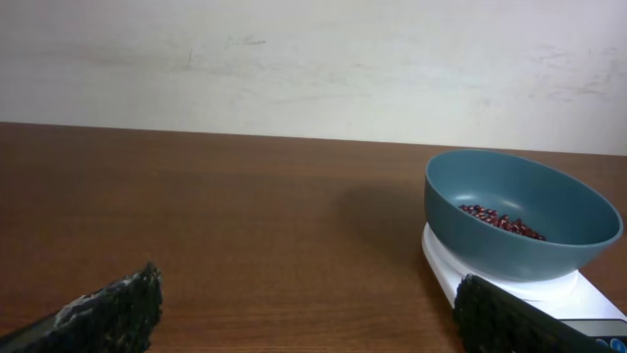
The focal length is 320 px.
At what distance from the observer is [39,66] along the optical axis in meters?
0.535

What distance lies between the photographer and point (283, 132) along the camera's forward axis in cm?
62.6

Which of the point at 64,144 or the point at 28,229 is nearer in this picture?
the point at 28,229

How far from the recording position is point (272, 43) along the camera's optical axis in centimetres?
54.4

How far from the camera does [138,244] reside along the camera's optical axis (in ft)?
1.118

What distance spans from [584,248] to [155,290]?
292 mm

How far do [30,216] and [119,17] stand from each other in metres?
0.335

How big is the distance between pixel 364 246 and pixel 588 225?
8.63 inches

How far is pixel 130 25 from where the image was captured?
0.514 metres

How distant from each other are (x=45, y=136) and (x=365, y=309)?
59.7 centimetres

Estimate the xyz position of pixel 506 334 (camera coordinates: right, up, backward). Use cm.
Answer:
(4.7, -3.8, -7.6)

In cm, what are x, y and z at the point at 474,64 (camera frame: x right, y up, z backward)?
(29.6, 20.9, -58.3)

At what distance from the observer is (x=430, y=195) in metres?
0.306

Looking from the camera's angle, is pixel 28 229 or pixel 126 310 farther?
pixel 28 229

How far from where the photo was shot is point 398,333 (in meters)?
0.276

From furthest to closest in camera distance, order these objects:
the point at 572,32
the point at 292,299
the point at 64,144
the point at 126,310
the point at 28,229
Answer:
1. the point at 572,32
2. the point at 64,144
3. the point at 28,229
4. the point at 292,299
5. the point at 126,310

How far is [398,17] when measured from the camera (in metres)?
0.536
